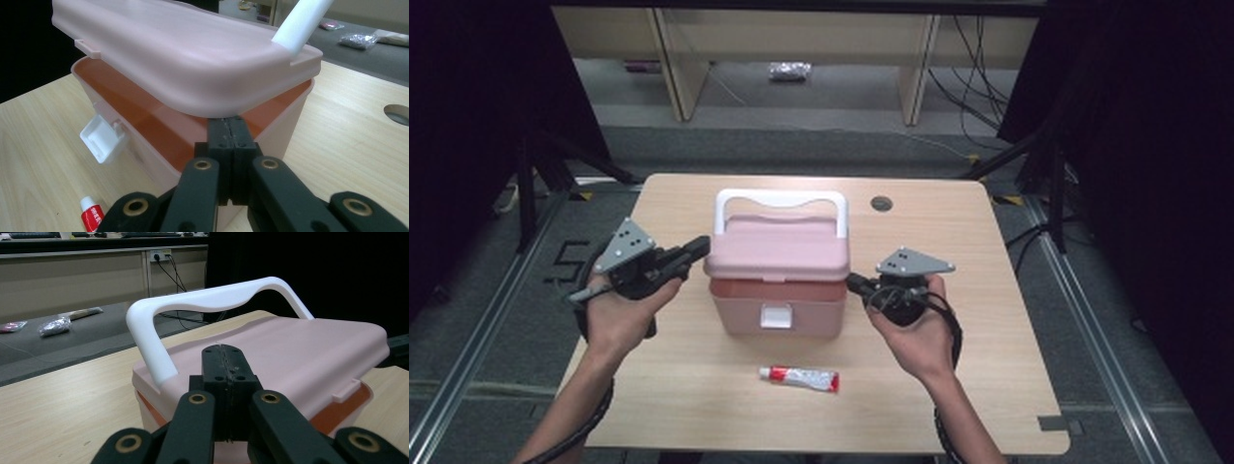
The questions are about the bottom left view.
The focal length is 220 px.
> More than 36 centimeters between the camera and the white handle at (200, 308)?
No.
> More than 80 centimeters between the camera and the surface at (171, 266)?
Yes.
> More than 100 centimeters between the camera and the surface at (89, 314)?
Yes.
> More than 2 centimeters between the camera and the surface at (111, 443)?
Yes.
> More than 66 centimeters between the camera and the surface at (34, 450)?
No.
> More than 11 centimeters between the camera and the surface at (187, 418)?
No.
